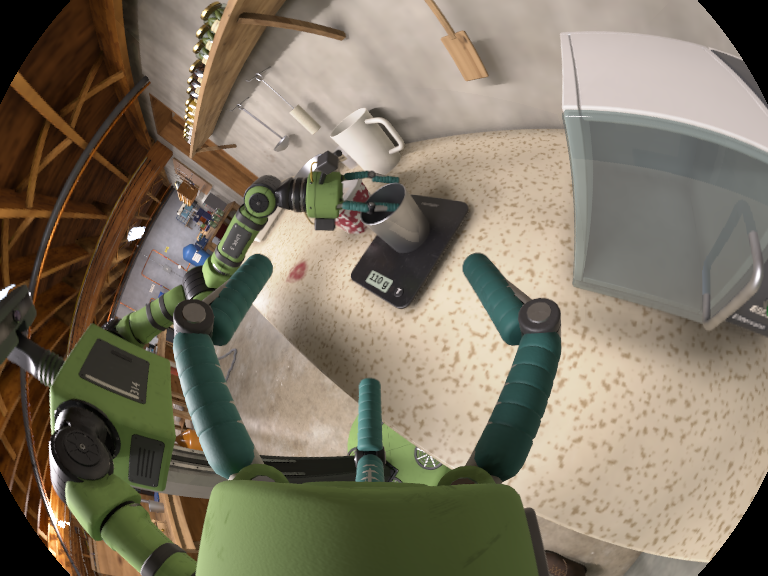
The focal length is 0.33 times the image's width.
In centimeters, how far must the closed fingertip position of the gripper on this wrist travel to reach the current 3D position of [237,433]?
8.8

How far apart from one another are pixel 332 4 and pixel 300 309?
72.4 cm

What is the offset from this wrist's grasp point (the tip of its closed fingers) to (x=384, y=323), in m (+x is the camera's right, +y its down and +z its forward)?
(0.009, 0.046, 0.297)

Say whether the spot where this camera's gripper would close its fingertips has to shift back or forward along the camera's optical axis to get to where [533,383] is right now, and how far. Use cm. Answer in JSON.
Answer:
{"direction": "back", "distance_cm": 7.5}

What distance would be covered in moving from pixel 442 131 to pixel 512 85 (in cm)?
24.4

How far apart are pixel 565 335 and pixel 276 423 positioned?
212.4 centimetres

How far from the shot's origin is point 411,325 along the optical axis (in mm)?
393

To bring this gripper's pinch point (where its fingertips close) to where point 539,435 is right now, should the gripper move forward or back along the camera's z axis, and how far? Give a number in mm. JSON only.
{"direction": "forward", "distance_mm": 89}

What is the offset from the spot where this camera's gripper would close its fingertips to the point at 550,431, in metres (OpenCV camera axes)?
(0.194, 0.147, 0.084)

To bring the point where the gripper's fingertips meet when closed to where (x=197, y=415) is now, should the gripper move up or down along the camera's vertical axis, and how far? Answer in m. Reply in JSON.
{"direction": "down", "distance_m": 0.019}

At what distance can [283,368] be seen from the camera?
199.4cm

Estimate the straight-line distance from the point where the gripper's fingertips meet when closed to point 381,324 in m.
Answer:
0.304

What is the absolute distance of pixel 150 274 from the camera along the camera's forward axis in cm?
416.1

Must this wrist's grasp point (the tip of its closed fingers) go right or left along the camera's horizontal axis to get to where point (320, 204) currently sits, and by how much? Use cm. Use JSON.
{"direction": "left", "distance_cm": 9.4}

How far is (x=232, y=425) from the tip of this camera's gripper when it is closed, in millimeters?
88

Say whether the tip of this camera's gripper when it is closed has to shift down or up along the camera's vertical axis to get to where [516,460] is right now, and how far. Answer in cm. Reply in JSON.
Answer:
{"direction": "down", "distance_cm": 2.6}

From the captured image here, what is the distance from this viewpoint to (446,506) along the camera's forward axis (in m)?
0.028

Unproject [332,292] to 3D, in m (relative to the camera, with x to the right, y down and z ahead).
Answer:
(-0.112, 0.010, 0.549)

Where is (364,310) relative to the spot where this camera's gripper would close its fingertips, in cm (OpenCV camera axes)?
(-2.8, 2.8, 33.8)

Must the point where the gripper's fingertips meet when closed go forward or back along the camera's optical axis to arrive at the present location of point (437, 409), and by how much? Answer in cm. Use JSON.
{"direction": "forward", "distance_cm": 17.8}
